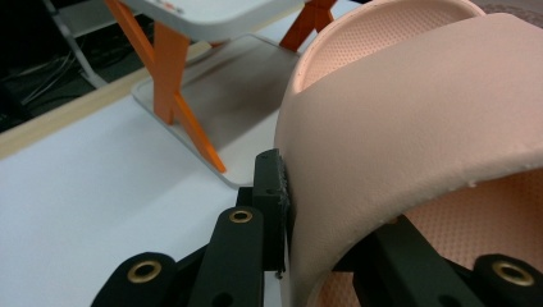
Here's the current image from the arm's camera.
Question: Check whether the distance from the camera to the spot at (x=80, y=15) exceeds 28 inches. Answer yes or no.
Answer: yes

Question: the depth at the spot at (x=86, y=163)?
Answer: 12.9 inches

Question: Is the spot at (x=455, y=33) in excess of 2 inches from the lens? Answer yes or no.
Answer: yes

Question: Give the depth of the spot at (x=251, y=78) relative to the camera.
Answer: 16.2 inches

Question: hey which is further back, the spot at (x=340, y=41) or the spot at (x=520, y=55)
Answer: the spot at (x=340, y=41)

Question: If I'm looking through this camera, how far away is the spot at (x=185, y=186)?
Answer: 11.8 inches

